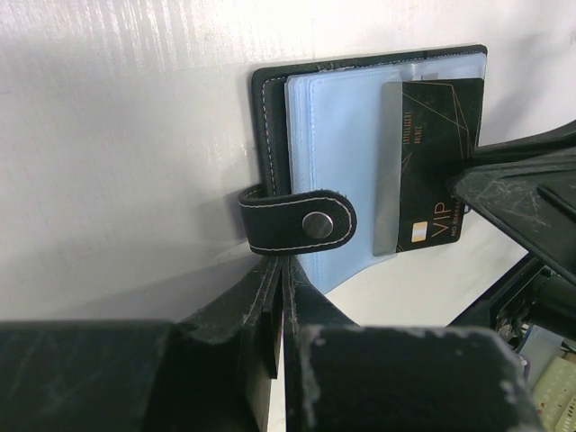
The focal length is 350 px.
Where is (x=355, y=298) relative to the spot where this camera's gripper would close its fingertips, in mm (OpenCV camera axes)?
(42, 30, 46)

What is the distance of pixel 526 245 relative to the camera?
0.154 meters

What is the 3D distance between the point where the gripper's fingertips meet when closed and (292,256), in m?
0.020

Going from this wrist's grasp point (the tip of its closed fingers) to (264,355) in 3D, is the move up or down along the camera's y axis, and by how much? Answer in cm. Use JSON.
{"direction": "down", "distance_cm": 2.2}

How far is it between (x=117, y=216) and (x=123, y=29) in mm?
52

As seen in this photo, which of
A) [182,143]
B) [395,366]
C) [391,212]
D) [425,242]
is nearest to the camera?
[395,366]

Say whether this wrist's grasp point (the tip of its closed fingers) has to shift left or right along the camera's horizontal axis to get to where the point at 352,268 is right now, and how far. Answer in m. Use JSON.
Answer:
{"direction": "right", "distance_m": 0.036}

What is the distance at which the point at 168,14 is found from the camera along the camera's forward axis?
98 millimetres

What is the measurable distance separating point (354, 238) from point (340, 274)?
0.019 m

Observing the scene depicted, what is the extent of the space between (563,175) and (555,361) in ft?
2.136

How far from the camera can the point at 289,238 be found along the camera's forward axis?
4.62 inches

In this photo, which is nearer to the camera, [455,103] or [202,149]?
[202,149]

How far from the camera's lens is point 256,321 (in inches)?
3.04

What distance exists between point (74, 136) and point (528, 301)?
1.438ft

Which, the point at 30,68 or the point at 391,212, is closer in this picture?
the point at 30,68

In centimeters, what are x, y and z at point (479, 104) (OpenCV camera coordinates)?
(9.2, -5.4, 16.7)

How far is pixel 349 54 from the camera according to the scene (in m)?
0.142

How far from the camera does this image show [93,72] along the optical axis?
91mm

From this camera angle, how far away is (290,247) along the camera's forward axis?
0.388 ft

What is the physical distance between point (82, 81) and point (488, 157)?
0.176 metres

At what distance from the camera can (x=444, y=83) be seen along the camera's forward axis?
0.506 ft

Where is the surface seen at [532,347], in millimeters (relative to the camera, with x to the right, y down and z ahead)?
(355, 191, 498)

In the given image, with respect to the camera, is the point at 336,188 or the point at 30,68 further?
the point at 336,188

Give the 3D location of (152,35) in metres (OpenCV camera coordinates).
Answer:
(-0.038, -0.050, 0.097)

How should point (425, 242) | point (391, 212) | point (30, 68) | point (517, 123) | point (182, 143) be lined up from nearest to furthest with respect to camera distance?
point (30, 68) < point (182, 143) < point (391, 212) < point (425, 242) < point (517, 123)

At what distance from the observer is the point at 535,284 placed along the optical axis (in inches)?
14.79

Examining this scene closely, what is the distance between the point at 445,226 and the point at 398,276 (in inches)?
1.81
